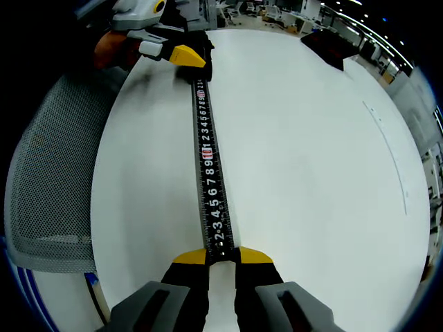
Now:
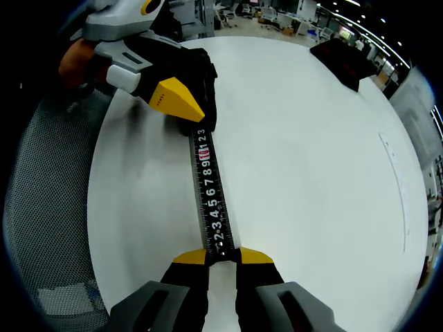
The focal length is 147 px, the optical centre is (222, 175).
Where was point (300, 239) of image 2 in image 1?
[278, 147]
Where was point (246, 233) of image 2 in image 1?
[229, 136]
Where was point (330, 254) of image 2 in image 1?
[313, 170]
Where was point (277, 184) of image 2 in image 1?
[254, 108]
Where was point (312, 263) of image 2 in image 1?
[295, 172]
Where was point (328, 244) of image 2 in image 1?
[309, 159]
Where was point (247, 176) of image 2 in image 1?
[231, 103]
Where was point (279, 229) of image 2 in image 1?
[257, 136]
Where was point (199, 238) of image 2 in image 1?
[191, 140]
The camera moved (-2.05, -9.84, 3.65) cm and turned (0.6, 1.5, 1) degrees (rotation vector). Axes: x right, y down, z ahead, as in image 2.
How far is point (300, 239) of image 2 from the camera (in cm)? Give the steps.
Match in image 1: (278, 147)
Lens distortion: too large to triangulate
Depth by eye: about 12.6 cm
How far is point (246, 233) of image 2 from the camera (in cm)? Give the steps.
Match in image 1: (229, 136)
Lens distortion: small
With the camera's turn undone = (229, 136) rotated by (-0.6, -1.5, -1) degrees = (224, 138)
Shift in y = 138 - 233 = -95 px
Pixels from centre = 138 - 175 = -37 px
Depth = (focal length * move down - pixels from centre * move ahead) / shift = (147 * (-9.84) - (-37) * 3.65) / (-95) = (-1446.48 - (-135.05)) / (-95) = -1311.43 / (-95) = 13.8 cm
